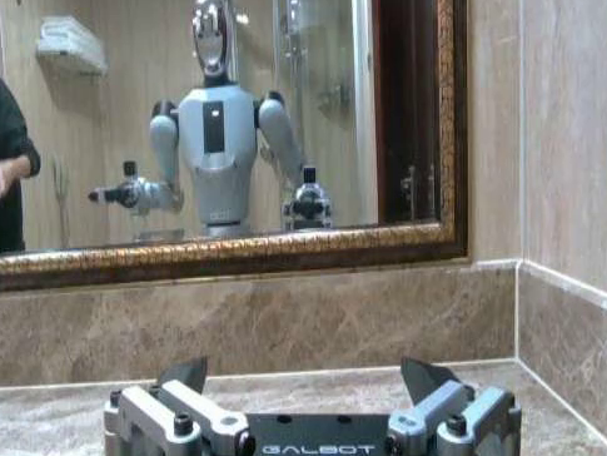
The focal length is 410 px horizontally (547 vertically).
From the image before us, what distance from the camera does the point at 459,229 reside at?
26.58 inches

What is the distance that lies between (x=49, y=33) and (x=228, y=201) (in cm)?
178.8

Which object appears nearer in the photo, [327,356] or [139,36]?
[327,356]

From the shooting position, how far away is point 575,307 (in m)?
0.494

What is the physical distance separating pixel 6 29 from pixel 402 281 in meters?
2.475

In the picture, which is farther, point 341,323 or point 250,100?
point 250,100

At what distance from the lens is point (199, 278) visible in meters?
0.644

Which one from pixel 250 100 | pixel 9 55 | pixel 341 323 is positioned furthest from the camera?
pixel 9 55

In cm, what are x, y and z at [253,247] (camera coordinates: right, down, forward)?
(-8.0, 2.3, 63.5)

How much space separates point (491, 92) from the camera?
648mm

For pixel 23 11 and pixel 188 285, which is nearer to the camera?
pixel 188 285

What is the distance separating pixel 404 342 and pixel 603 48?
38.6 centimetres

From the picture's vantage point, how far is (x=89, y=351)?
2.237 ft

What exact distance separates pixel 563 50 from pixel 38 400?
0.848m

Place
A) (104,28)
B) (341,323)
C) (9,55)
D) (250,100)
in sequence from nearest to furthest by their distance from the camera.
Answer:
(341,323) < (250,100) < (9,55) < (104,28)

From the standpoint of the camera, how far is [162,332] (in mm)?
679

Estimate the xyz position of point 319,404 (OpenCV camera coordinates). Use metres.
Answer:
(0.022, 0.187, 0.576)

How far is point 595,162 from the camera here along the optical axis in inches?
18.18

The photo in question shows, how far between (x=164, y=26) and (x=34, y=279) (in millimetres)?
2810

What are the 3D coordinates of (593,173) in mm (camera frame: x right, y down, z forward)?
(320, -45, 464)

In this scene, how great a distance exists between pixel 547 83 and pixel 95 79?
324.3cm

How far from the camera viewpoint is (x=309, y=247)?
25.21 inches

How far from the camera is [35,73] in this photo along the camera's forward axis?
236.0 cm
